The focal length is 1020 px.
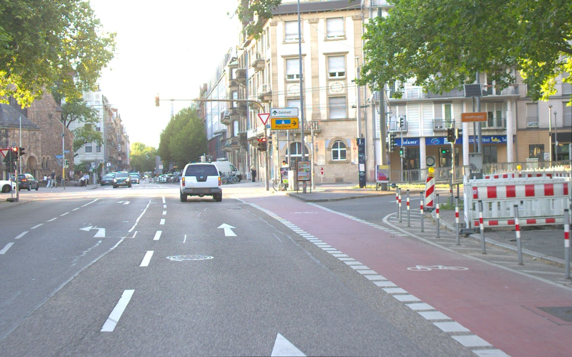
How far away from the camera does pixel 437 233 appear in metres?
22.7

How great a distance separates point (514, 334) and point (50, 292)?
5.51m

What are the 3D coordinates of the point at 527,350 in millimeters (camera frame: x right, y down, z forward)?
(1992, 1433, 8351)

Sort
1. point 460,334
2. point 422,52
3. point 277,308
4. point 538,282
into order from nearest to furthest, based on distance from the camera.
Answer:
point 460,334 < point 277,308 < point 538,282 < point 422,52

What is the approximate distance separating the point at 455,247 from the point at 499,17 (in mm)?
7155

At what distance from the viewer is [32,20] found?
4572cm

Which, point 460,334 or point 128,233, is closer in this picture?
point 460,334

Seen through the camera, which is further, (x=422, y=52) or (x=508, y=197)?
(x=422, y=52)

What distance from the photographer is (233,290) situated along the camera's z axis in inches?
485

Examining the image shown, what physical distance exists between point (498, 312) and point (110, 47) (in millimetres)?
50802

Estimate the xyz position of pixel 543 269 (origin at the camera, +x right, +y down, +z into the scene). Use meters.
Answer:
(3.81, 1.38, 14.96)

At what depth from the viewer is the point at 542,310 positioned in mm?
10539

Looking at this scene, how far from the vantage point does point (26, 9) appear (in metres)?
45.2

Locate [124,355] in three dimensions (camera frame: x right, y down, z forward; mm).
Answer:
(-1279, 1440, 8198)

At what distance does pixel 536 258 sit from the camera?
16.8 metres

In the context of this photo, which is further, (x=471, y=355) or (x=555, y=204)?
(x=555, y=204)

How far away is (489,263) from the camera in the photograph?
51.5ft

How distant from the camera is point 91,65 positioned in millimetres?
58122

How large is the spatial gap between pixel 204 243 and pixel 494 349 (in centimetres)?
1162

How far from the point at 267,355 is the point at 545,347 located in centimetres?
236

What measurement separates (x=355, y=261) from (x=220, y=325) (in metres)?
6.66

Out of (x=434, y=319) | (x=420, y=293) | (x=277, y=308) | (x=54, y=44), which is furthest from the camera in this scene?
(x=54, y=44)

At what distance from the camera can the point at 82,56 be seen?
57.6 meters
